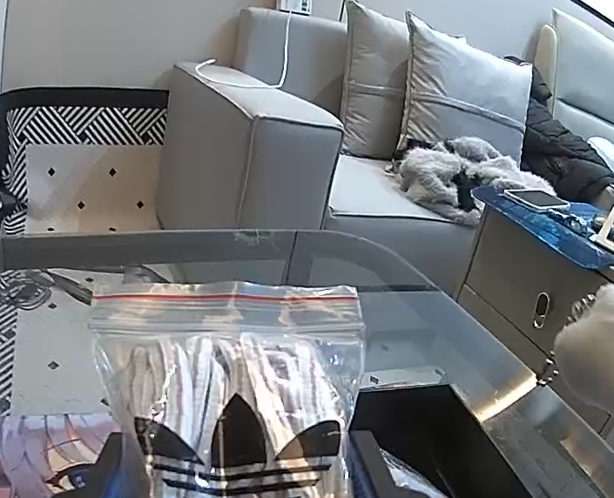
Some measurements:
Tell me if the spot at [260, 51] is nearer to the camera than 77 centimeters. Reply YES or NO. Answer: NO
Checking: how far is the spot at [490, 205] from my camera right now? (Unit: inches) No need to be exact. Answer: 35 inches
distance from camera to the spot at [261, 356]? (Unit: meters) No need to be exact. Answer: 0.13 meters
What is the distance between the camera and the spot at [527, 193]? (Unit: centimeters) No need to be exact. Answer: 96 centimeters
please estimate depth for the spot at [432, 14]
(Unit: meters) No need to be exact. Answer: 1.77 meters
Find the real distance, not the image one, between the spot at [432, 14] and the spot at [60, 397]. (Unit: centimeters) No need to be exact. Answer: 185 centimeters
